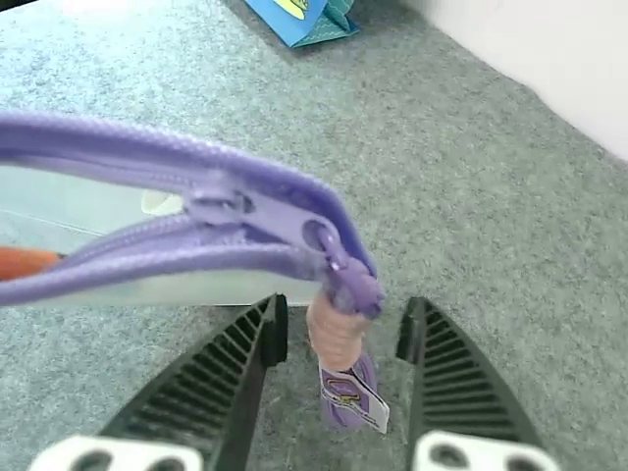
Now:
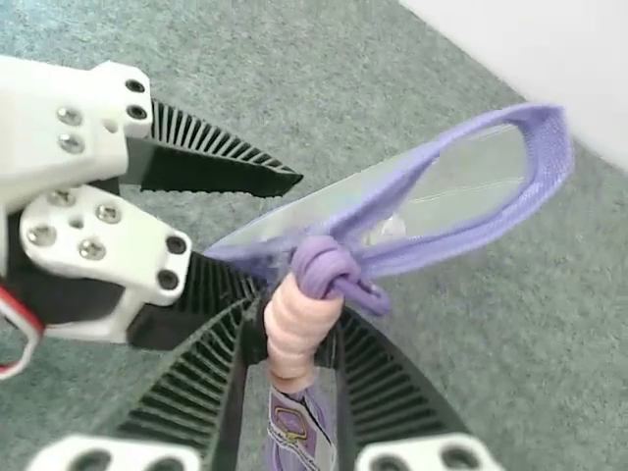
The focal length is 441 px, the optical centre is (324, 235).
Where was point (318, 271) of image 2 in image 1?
moved
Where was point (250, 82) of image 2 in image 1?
[437, 267]
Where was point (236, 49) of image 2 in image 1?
[422, 221]
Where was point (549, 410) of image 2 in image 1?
out of view
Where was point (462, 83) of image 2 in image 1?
out of view
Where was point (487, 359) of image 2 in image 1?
out of view
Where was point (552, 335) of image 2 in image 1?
out of view
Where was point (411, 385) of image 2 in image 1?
on the gripper
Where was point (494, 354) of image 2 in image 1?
out of view
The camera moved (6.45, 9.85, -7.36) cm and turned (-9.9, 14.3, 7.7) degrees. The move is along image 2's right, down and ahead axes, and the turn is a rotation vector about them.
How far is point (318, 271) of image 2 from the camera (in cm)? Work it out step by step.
In image 1: it moved, so can't triangulate
Estimated depth ≈ 10.2 cm
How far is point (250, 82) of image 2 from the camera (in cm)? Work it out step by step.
In image 1: (437, 267)
Lens distortion: small
Without the rotation = (437, 267) rotated by (9.9, -14.3, -7.7) degrees = (323, 183)
Parallax in y = 183 - 82 = 101 px
Pixels from centre = 183 - 235 = -52 px
Depth = (focal length × move down - pixels from centre × move ahead) / parallax = (441 × 9.85 - (-52) × (-7.36)) / 101 = (4343.85 - 382.72) / 101 = 3961.13 / 101 = 39.2 cm
